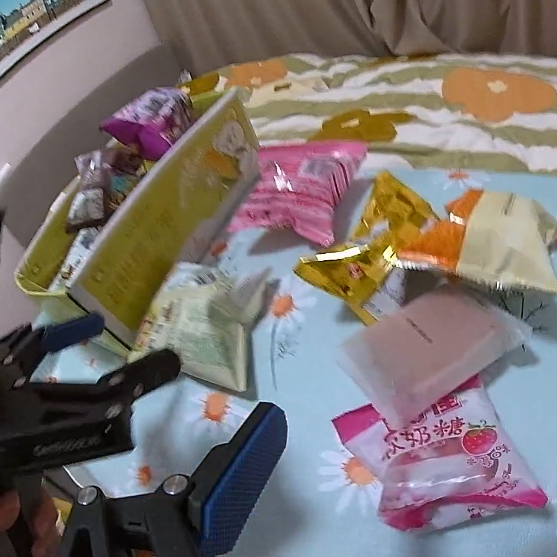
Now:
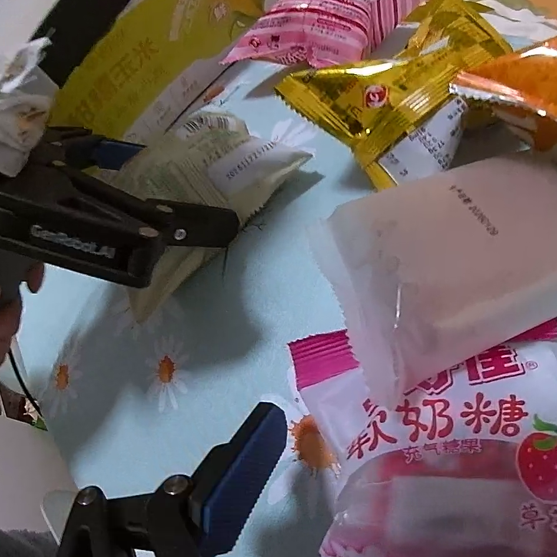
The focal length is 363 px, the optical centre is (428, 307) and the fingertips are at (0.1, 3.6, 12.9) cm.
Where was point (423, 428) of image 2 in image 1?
[416, 440]
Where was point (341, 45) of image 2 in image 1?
[317, 219]
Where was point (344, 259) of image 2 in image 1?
[357, 367]
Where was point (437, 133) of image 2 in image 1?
[393, 286]
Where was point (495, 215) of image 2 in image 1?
[430, 331]
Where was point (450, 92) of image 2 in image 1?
[396, 264]
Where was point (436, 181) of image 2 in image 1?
[397, 316]
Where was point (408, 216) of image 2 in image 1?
[387, 340]
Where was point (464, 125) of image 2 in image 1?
[407, 277]
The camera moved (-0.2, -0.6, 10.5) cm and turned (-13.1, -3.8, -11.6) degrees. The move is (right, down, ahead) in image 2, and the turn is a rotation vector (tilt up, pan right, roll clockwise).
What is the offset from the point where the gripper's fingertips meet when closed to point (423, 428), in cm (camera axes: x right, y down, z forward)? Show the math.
Match in image 1: (416, 440)
Lens distortion: small
Corrected for the turn = (416, 440) rotated by (13.1, 3.8, 11.6) degrees = (423, 350)
Disparity in y = 350 − 428 = -78 px
Pixels from centre = 350 − 307 = 43 px
Depth = (focal length × move down − pixels from centre × move ahead) ÷ disparity = (363 × (-0.6) − 43 × 10.5) ÷ (-78) = (-217.8 − 451.5) ÷ (-78) = -669.3 ÷ (-78) = 8.6 cm
Right of the camera = (x − centre x) × depth ÷ focal length = (423 − 428) × 8.6 ÷ 363 = -0.1 cm
Down from the camera = (y − centre y) × depth ÷ focal length = (428 − 307) × 8.6 ÷ 363 = 2.9 cm
Offset = (right, down, depth) − fingertips = (-0.1, 2.9, 8.6) − (0.1, 3.6, 12.9) = (-0.2, -0.7, -4.3) cm
Would closing now pinch that exact spot? maybe
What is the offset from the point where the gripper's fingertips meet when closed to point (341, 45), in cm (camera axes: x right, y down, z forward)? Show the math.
Match in image 1: (317, 219)
Lens distortion: too large to triangulate
Estimated depth ≈ 16.2 cm
Right of the camera ≈ -4.9 cm
Down from the camera ≈ -14.9 cm
Offset = (right, down, depth) − fingertips = (-4.9, -14.9, 16.2) − (0.1, 3.6, 12.9) = (-5.0, -18.5, 3.3) cm
Would closing now pinch that exact spot? no
